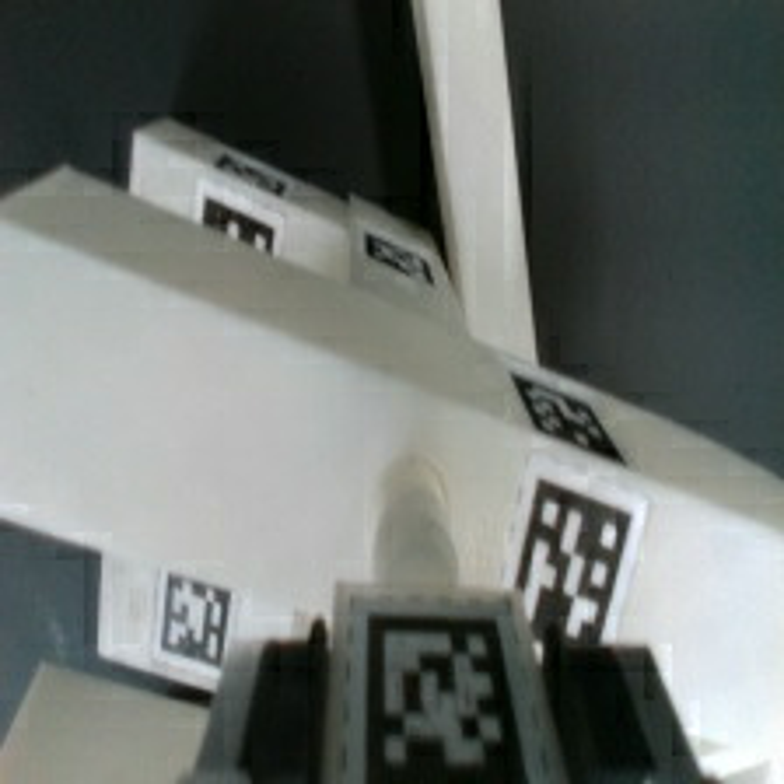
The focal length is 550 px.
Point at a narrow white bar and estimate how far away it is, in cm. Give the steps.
Location: (474, 159)
Endpoints: (439, 186), (516, 177)
Apparent size = sqrt((516 - 439)^2 + (186 - 177)^2) = 78 px
True size ≈ 2.2 cm
Distance from the camera = focal length * true size / apparent size = 550 * 2.2 / 78 = 15.5 cm
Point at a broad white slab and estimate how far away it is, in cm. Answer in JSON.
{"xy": [246, 386], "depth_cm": 9.4}
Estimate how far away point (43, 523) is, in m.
0.095
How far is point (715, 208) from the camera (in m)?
0.198
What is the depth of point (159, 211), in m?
0.114
